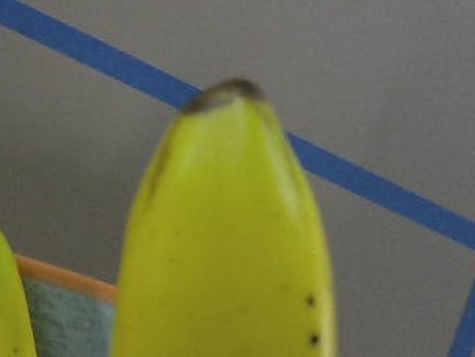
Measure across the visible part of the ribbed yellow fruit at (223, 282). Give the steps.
Real span ≈ 3.5 cm
Edges: (118, 282), (331, 282)
Span in pixels = 331 - 118 = 213 px
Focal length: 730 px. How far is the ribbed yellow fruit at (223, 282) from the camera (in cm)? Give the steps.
Distance from the camera = focal length * real span / span in pixels = 730 * 3.5 / 213 = 12.0 cm
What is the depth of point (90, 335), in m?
0.198
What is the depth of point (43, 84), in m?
0.251
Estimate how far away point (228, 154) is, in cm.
11.3
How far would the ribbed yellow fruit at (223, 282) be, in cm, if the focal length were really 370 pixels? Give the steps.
Distance from the camera = focal length * real span / span in pixels = 370 * 3.5 / 213 = 6.1 cm
